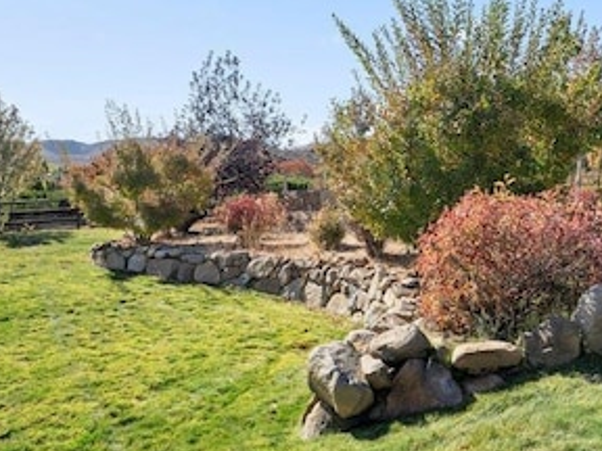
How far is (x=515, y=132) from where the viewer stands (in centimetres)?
767

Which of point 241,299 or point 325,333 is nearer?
point 325,333

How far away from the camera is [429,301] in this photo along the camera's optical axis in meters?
5.64

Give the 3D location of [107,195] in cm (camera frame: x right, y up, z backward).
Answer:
(-368, 62, -1383)

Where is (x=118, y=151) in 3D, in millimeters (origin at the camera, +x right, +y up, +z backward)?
(-3526, 1493, -13944)

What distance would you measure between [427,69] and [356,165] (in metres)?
1.55

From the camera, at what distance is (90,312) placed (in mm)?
9750

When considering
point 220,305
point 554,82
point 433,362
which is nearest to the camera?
point 433,362

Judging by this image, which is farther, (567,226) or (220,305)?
(220,305)

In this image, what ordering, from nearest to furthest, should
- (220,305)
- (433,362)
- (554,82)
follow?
(433,362) → (554,82) → (220,305)

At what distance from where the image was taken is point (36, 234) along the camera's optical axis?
60.3 ft

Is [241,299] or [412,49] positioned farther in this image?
[241,299]

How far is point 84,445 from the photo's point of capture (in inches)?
218

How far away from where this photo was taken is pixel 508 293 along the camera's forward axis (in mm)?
5245

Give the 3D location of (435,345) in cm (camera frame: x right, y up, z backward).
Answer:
(103, -91, -502)

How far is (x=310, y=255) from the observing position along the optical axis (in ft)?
36.3

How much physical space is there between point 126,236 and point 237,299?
551 cm

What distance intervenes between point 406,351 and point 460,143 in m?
3.50

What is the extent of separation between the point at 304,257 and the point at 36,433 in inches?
218

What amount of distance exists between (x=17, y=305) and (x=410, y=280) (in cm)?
588

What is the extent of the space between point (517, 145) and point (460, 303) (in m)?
3.10

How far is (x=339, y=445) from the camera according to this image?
460cm

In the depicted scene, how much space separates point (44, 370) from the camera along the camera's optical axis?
740 cm
